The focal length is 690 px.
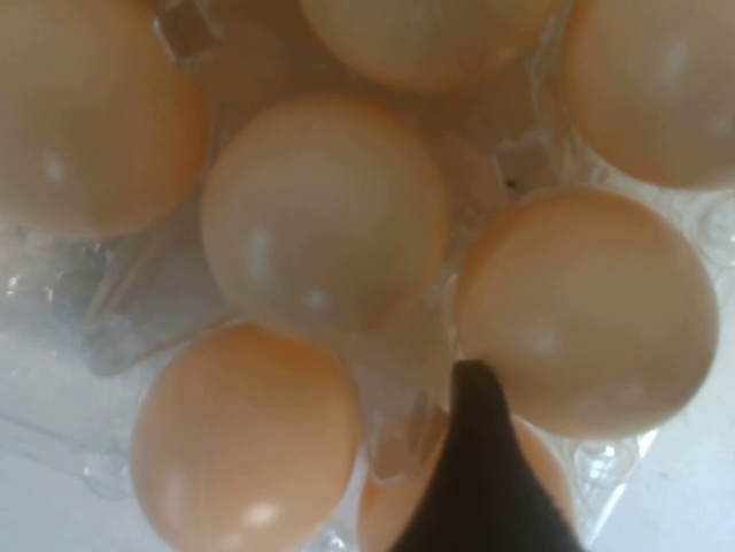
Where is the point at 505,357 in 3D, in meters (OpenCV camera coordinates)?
(0.024, 0.012, 0.112)

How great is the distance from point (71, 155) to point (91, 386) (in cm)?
8.9

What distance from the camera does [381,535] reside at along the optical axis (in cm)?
13.0

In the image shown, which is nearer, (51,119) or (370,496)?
(51,119)

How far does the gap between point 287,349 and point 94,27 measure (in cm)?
6.2

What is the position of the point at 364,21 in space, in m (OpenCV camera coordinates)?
(0.001, -0.040, 0.105)

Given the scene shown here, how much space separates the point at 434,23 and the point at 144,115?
0.048m

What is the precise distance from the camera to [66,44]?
4.20 inches

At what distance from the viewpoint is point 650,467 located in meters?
0.184

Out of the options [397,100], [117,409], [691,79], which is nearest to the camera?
[691,79]

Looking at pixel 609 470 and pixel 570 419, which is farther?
pixel 609 470

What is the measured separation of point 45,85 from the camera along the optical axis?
0.106m

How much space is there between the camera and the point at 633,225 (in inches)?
4.38

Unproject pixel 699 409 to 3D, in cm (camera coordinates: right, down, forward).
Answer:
(8.7, 3.2, 17.8)

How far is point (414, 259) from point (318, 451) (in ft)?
0.136

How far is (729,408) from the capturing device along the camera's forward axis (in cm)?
17.7

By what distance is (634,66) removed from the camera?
0.104m

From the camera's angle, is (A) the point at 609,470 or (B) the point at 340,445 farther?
(A) the point at 609,470

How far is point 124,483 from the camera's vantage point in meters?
0.197

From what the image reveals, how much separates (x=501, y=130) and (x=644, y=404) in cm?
5.6

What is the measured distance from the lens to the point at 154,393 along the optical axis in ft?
0.436

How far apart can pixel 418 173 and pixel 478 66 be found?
1.9cm

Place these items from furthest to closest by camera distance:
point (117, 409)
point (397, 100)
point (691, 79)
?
point (117, 409) → point (397, 100) → point (691, 79)
